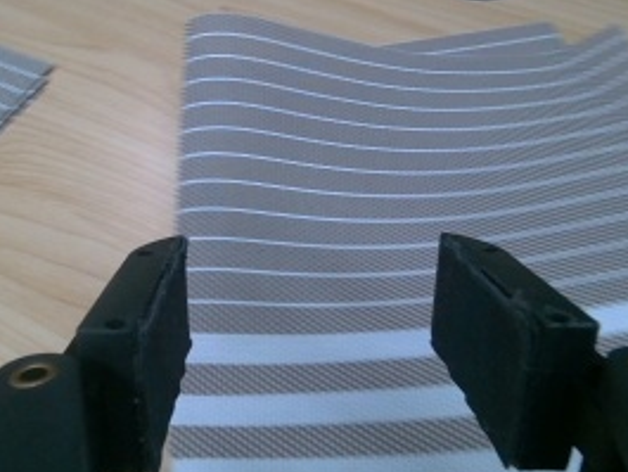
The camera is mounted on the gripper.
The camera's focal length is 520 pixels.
### In this image, which is closer: the spot at (x=385, y=409) or the mat at (x=385, y=155)?
the spot at (x=385, y=409)

### Estimate the distance from the camera to the spot at (x=204, y=62).
roughly 27 cm

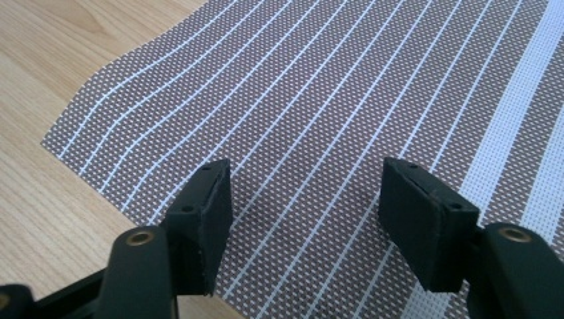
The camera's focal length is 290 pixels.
### Estimate the distance from the camera to the weave at (x=333, y=100).
roughly 13 cm

